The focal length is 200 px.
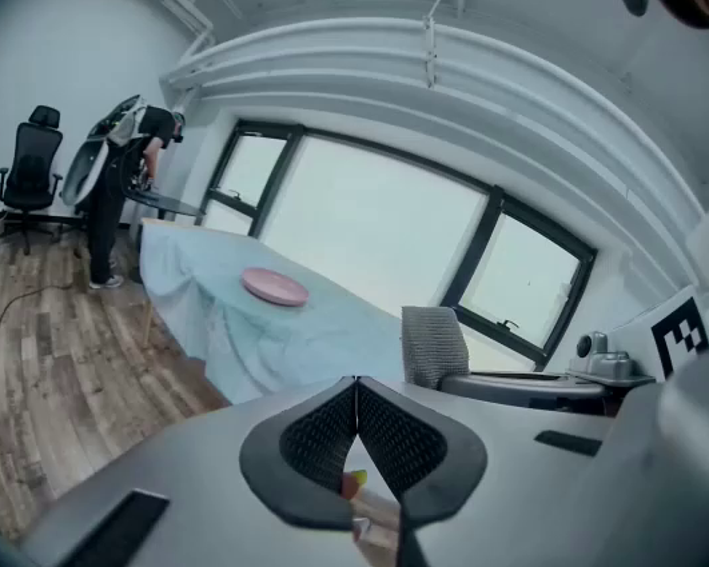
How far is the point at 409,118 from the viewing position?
0.997 m

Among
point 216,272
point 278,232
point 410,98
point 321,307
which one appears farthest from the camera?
point 278,232

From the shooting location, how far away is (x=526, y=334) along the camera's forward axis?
1.140m

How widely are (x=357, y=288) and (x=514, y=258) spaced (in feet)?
3.739

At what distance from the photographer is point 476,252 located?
118.1 cm

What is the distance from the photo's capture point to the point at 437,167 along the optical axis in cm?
124.1

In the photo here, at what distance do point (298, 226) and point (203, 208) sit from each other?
136.0cm

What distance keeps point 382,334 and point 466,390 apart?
2.153 ft

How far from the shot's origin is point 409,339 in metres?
0.139

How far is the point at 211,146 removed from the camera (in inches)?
65.00

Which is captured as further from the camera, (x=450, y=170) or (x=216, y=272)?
(x=450, y=170)

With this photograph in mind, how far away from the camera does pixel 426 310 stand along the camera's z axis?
0.476ft

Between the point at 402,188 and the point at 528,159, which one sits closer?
the point at 528,159

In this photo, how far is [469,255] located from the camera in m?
1.193

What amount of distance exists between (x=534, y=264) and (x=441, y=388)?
153.1cm

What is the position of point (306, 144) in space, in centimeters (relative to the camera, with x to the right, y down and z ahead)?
(-43.8, -125.4, 157.8)

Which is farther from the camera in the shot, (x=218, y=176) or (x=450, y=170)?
(x=218, y=176)

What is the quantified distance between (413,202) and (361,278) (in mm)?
674

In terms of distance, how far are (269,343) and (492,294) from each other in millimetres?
1364

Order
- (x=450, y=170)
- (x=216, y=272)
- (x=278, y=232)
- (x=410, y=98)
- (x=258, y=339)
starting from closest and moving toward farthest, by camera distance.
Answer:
(x=258, y=339)
(x=216, y=272)
(x=410, y=98)
(x=450, y=170)
(x=278, y=232)

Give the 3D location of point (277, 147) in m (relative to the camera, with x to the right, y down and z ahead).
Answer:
(-0.757, -1.320, 1.664)

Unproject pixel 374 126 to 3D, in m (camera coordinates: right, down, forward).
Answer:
(0.130, -1.039, 1.119)

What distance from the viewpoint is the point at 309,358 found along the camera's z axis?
449 mm
